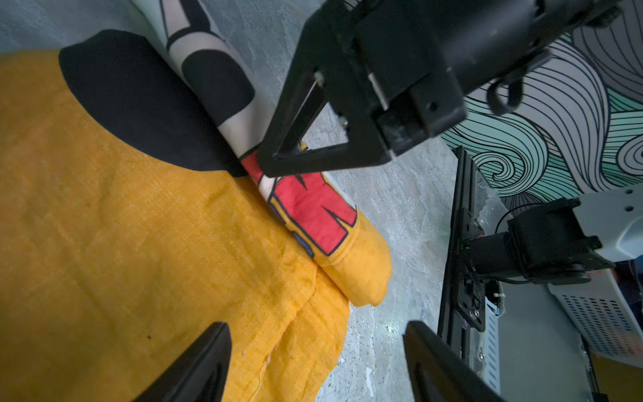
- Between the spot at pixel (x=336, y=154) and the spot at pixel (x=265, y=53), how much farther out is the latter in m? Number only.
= 0.162
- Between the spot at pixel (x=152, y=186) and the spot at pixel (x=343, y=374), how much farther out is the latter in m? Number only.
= 0.043
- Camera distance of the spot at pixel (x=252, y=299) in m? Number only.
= 0.161
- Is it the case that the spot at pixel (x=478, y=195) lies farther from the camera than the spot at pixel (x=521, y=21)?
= yes
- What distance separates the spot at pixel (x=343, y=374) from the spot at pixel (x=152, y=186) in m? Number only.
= 0.205
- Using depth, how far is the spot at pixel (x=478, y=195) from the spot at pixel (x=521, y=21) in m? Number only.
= 0.501
